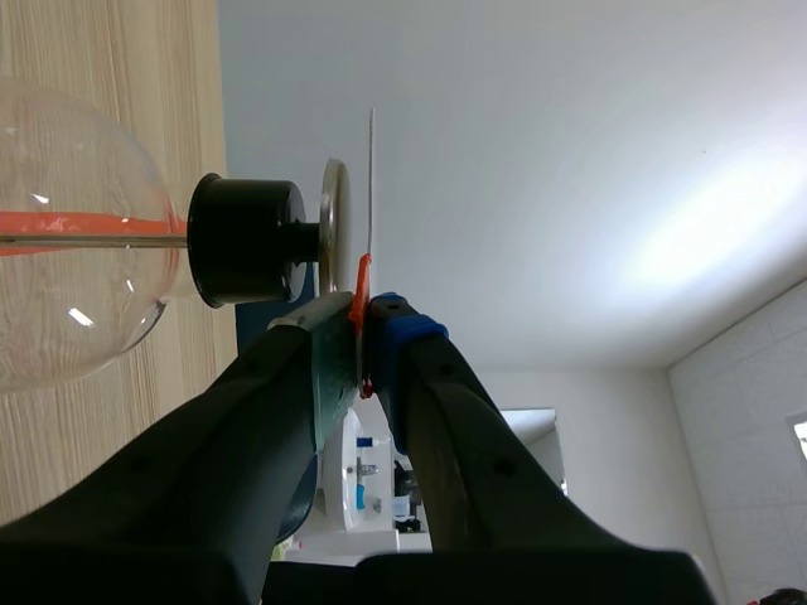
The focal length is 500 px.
Q: How wide should I open the fingers to get around the black stopper? Use millimetres. Roughly is fine.
A: Around 35mm
